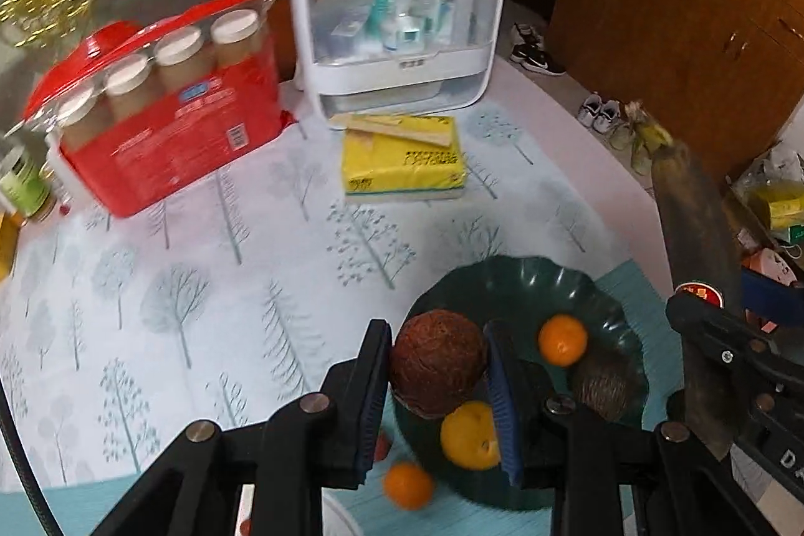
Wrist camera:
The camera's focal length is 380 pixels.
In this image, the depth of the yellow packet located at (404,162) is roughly 40 cm.
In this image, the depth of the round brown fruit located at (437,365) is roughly 9 cm.
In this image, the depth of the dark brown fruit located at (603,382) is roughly 27 cm.
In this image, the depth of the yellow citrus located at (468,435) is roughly 25 cm.
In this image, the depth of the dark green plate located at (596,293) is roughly 36 cm.
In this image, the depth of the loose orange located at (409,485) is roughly 24 cm.
